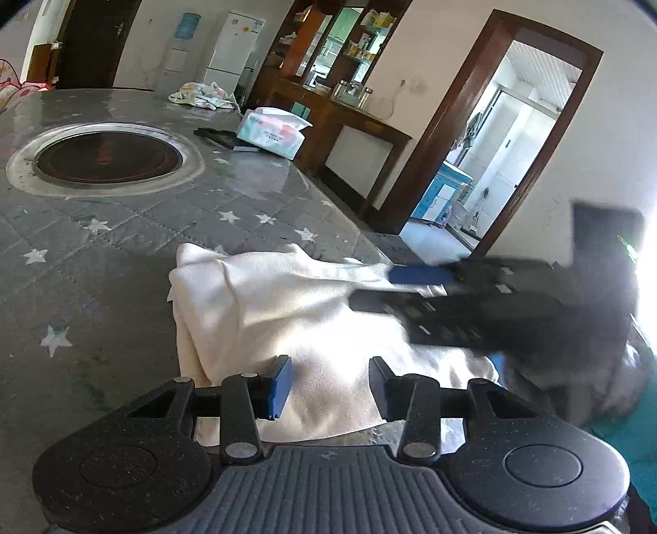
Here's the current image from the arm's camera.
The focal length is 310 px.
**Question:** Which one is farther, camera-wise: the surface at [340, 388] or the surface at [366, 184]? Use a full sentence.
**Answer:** Of the surface at [340, 388] and the surface at [366, 184], the camera is farther from the surface at [366, 184].

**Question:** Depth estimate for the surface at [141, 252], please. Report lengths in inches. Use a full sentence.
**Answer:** The surface at [141, 252] is at a depth of 8 inches.

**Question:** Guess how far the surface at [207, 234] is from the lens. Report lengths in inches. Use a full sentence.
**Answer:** The camera is separated from the surface at [207, 234] by 11 inches.

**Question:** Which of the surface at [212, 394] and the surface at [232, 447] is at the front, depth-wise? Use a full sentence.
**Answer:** Measured from the camera, the closer of the surface at [212, 394] and the surface at [232, 447] is the surface at [232, 447].

